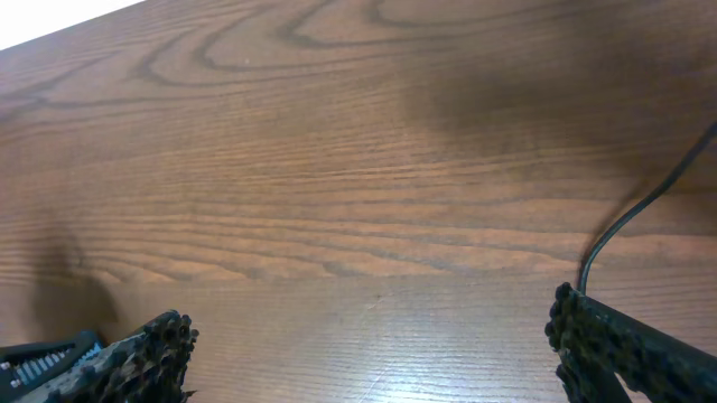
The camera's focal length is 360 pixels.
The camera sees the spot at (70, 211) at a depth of 438 mm.
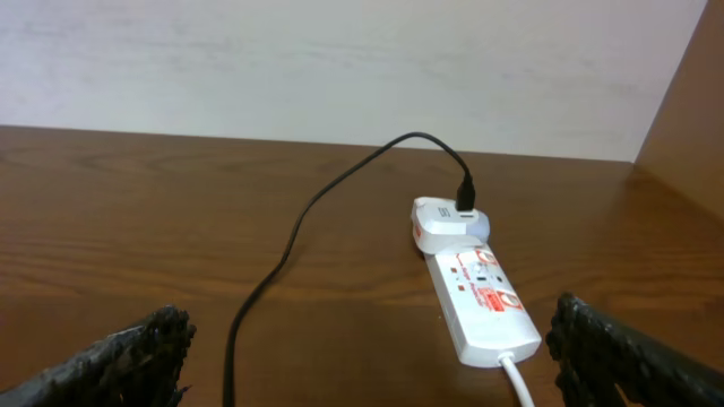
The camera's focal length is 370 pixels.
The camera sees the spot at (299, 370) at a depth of 262 mm.
